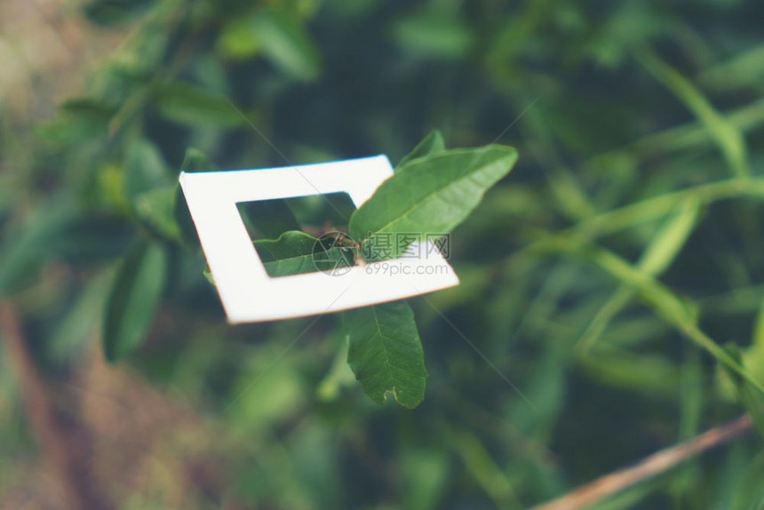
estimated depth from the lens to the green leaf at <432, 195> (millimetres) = 204
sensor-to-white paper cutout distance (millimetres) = 189
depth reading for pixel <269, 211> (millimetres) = 222
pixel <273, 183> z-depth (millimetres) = 204
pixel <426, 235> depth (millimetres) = 203
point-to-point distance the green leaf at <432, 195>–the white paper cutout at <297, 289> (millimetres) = 44
